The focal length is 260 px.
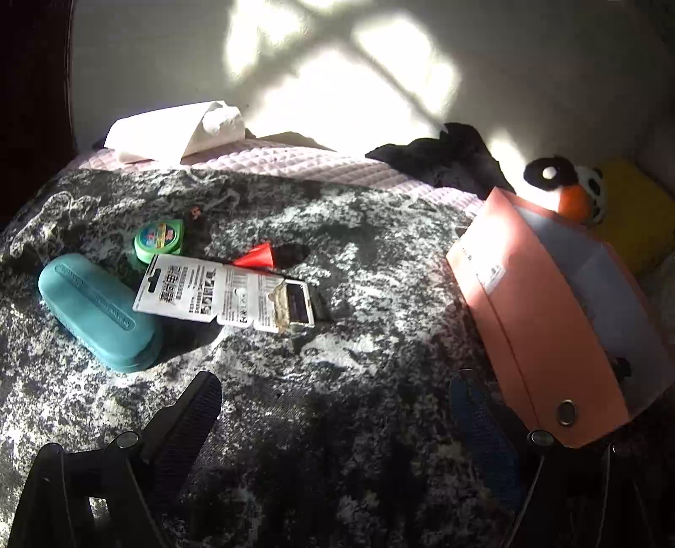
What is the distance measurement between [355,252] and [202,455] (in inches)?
11.02

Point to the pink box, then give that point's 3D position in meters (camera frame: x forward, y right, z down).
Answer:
[544, 337], at (0.247, 0.203, 0.053)

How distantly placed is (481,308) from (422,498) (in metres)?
0.230

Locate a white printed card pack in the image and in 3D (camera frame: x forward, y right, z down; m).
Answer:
[224, 295], at (0.263, -0.100, 0.011)

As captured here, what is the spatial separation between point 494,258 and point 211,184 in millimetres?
386

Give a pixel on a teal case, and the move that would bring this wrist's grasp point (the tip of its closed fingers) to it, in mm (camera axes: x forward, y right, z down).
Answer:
[99,312], offset (65, -193, -11)

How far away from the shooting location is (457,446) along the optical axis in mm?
234

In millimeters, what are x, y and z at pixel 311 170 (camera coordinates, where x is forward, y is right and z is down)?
(497, -43, -192)

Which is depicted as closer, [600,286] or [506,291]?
[506,291]

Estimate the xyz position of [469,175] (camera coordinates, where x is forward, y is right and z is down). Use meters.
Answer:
(0.591, 0.286, -0.234)

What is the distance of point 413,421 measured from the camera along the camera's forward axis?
244mm

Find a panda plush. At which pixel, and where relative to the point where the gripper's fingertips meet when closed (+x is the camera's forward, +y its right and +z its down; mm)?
(565,190), offset (407, 526, -248)

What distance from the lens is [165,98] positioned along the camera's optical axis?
0.512 metres

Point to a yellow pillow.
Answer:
(633, 211)

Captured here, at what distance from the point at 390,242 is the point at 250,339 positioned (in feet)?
0.761

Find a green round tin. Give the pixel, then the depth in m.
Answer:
[159,241], 0.283 m

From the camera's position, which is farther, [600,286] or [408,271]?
[600,286]

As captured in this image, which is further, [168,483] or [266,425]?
[266,425]

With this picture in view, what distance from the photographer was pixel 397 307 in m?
0.335

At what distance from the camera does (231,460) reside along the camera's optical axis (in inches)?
7.36

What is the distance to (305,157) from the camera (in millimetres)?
531

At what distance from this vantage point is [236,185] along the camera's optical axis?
0.407 meters

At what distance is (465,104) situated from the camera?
57.6 cm
